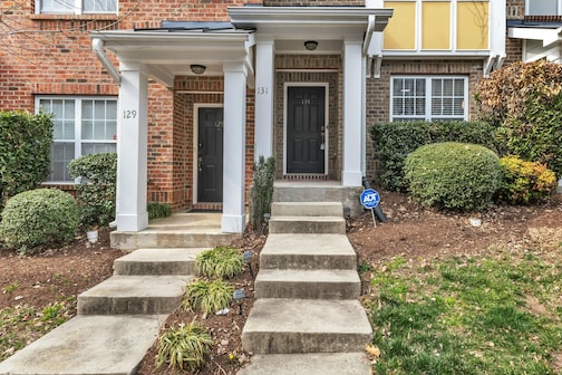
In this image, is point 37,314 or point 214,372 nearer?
point 214,372

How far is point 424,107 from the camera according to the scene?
360 inches

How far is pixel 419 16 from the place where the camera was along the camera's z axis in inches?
348

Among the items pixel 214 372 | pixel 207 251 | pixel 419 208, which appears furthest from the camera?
pixel 419 208

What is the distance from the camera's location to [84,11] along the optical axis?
28.0 feet

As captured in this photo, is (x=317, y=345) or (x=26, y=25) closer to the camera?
(x=317, y=345)

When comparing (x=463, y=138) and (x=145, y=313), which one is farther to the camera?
(x=463, y=138)

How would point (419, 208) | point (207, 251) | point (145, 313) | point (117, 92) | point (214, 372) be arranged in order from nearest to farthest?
point (214, 372)
point (145, 313)
point (207, 251)
point (419, 208)
point (117, 92)

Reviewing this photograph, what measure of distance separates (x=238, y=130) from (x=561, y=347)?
16.0ft

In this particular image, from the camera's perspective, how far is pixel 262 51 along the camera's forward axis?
23.5 feet

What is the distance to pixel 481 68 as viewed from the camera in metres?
9.00

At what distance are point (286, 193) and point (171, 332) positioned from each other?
146 inches

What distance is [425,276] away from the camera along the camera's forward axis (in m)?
4.59

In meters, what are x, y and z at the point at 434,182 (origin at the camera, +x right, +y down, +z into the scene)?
(2.55, -0.09, 6.22)

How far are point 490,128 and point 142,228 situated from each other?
694cm

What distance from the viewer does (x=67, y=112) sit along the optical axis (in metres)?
8.47

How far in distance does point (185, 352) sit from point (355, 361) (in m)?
1.49

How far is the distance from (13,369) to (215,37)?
4.73 metres

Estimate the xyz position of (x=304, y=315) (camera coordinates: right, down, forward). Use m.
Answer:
(0.25, 1.31, 3.94)

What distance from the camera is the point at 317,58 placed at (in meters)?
8.92

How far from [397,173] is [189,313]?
16.6ft

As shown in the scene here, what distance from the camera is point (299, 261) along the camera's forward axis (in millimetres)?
4832

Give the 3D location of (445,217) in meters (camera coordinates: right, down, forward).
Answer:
(2.73, 0.49, 6.23)
